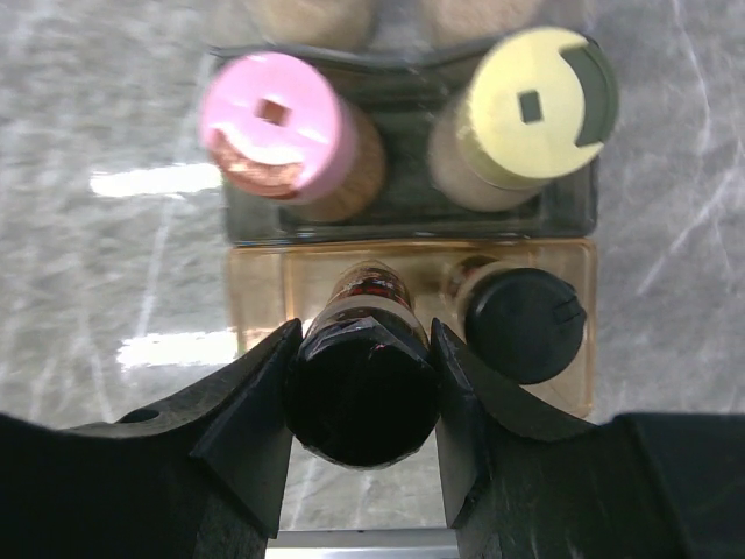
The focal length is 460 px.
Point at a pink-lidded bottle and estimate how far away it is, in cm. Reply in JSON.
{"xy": [285, 140], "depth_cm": 15.0}
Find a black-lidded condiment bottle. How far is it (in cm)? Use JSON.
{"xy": [361, 384], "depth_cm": 11.1}
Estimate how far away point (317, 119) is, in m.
0.148
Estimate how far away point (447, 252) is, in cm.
25.8
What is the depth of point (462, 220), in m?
0.257
